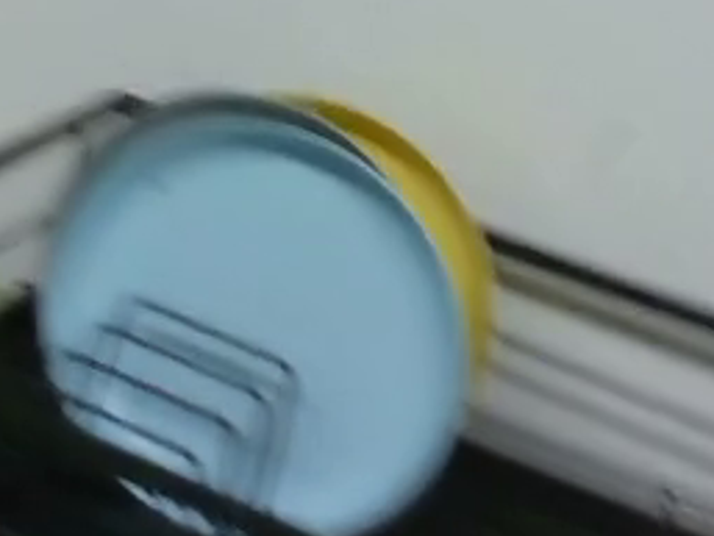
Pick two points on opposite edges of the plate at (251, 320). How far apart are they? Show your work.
Real size ≈ 19.1 cm
Opposite edges: (62, 211), (465, 393)
Apparent size = √((465 - 62)² + (393 - 211)²) = 442 px
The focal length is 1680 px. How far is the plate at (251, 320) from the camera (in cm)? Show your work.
Depth = focal length · real size / apparent size = 1680 · 19.1 / 442 = 72.6 cm
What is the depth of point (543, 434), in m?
0.80
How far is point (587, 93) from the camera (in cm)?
75.8
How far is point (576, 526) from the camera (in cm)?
72.2
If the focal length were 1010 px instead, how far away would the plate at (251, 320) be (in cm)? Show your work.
Depth = focal length · real size / apparent size = 1010 · 19.1 / 442 = 43.6 cm
